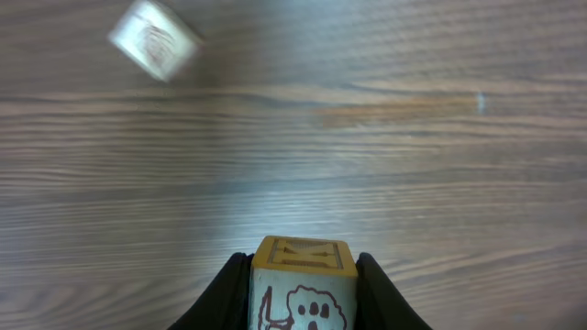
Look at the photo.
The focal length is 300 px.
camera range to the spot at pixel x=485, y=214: 10.5 in
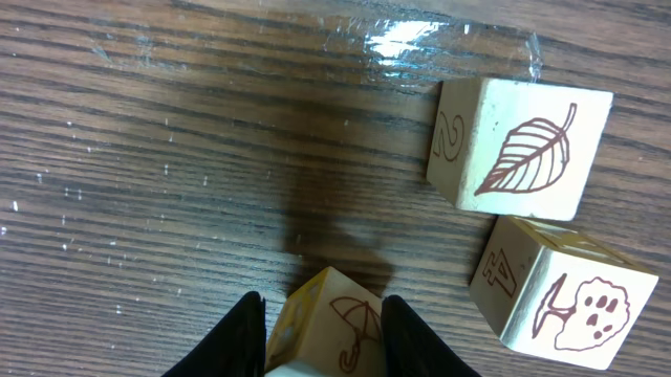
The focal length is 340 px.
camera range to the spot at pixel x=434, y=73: 4.0 in
